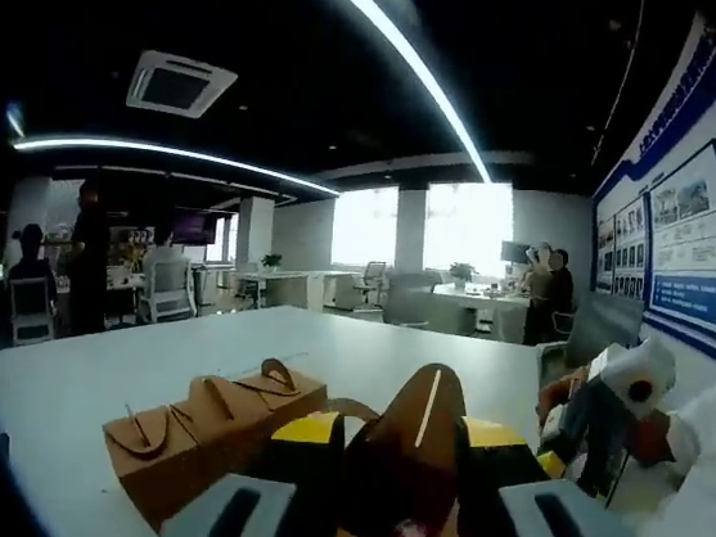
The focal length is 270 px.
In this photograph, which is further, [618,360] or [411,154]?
[411,154]

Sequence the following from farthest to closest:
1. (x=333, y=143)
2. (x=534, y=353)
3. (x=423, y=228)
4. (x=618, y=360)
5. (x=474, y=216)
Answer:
(x=423, y=228)
(x=474, y=216)
(x=333, y=143)
(x=534, y=353)
(x=618, y=360)

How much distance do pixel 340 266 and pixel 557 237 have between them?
4.08m

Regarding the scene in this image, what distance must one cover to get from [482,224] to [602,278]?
2119mm

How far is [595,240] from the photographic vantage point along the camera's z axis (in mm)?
2980

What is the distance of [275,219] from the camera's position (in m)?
6.45

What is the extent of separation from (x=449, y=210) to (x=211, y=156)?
150.98 inches

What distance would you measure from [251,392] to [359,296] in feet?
15.76

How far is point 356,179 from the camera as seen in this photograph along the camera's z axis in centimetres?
503.7

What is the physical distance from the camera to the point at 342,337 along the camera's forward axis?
847mm

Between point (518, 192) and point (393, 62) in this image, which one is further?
point (518, 192)

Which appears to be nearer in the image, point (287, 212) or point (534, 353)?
point (534, 353)

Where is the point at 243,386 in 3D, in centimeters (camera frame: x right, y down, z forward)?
(-15.1, 14.5, 30.3)

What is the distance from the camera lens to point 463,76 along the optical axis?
6.117 feet

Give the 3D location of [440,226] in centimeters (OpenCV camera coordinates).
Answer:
(138.5, -72.9, 444.5)

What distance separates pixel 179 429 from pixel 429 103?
10.304 feet

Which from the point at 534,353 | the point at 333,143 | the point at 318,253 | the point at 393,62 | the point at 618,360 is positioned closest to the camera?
the point at 618,360

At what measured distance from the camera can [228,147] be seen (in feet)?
10.79

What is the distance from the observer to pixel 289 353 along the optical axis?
2.191 ft

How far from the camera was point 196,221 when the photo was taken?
2651mm

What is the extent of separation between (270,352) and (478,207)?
4261 millimetres

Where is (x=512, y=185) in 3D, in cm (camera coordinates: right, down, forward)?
(249.0, -144.1, 382.2)

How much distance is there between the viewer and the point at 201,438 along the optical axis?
0.601ft
